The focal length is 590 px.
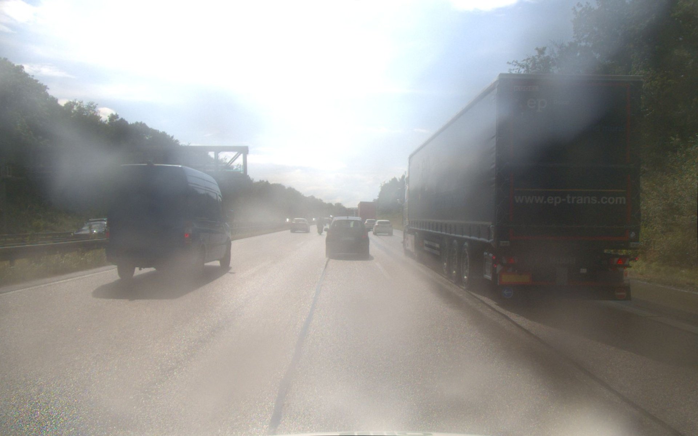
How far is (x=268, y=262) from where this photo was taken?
20.5m

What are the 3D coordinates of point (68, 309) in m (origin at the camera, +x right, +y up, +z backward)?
(-4.75, -1.50, -9.73)

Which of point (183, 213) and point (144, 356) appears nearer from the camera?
point (144, 356)

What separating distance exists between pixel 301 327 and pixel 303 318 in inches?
31.1

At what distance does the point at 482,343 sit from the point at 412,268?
11.0m

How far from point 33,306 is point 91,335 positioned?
358cm

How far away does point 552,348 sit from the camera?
23.7 ft

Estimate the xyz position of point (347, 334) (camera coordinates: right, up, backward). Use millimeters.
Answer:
(-101, -1555, -7965)

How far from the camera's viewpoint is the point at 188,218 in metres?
13.1

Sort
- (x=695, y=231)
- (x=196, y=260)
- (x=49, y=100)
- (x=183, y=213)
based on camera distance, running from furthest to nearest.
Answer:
(x=49, y=100)
(x=695, y=231)
(x=196, y=260)
(x=183, y=213)

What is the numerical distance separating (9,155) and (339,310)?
5618 centimetres

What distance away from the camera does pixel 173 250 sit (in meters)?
12.6

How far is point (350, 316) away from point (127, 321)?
3.41 metres

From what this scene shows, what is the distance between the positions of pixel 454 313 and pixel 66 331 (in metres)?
5.87

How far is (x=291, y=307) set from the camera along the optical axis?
409 inches

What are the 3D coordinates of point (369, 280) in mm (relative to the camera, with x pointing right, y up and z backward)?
(388, -1621, -15087)

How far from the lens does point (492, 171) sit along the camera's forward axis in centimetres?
1063

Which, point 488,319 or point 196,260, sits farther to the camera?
point 196,260

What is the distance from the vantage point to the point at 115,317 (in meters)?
9.16

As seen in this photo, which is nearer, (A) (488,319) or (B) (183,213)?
(A) (488,319)

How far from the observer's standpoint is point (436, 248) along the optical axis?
18283 mm

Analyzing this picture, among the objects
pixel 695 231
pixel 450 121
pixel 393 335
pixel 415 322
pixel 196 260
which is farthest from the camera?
pixel 695 231

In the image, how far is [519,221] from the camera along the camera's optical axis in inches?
389
